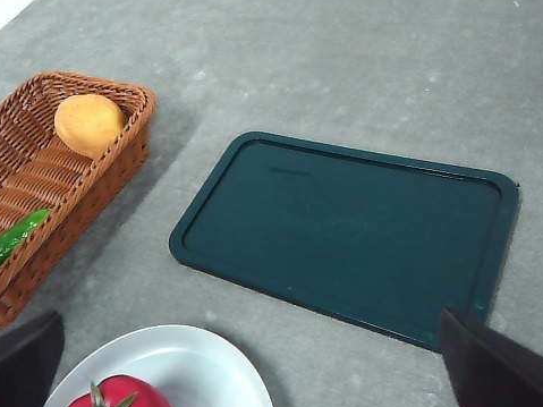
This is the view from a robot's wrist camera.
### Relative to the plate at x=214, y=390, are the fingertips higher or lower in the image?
The fingertips are higher in the image.

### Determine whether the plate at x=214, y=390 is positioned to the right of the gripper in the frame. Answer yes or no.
no

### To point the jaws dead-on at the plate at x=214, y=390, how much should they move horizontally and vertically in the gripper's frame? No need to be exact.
To line the gripper up with the plate at x=214, y=390 in its own frame, it should move 3 centimeters to the left and 19 centimeters down.

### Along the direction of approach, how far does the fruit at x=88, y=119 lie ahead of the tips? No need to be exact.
The approach depth from the fingertips to the fruit at x=88, y=119 is about 40 centimeters.

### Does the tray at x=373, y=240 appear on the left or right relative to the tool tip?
To grasp the tray at x=373, y=240, the jaws have to slide right.

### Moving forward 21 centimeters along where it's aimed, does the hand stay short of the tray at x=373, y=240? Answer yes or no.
yes

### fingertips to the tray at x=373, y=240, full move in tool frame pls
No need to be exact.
Using the gripper's own axes, the move from the fingertips to the tray at x=373, y=240 is 10 centimeters to the right, 11 centimeters down and 27 centimeters forward.

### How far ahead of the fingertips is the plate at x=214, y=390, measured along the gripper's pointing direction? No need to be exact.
Along the tool axis, the plate at x=214, y=390 sits beyond the tool tip by 19 centimeters.

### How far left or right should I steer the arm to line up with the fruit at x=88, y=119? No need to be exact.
Lining my fingers up with the fruit at x=88, y=119 takes a sideways move of 16 centimeters to the left.

